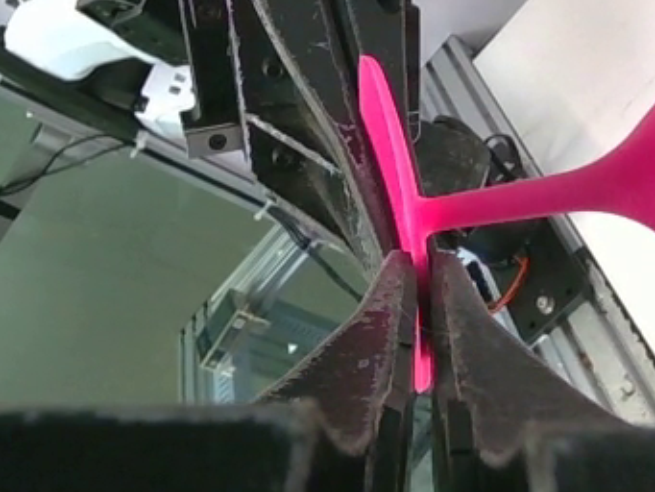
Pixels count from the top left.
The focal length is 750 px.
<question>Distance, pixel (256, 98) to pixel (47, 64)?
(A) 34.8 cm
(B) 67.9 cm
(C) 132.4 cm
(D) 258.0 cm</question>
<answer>A</answer>
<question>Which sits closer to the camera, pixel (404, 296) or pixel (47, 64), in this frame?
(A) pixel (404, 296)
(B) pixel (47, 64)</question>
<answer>A</answer>
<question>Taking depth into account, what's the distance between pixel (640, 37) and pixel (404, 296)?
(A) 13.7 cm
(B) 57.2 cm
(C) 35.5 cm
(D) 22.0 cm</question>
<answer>B</answer>
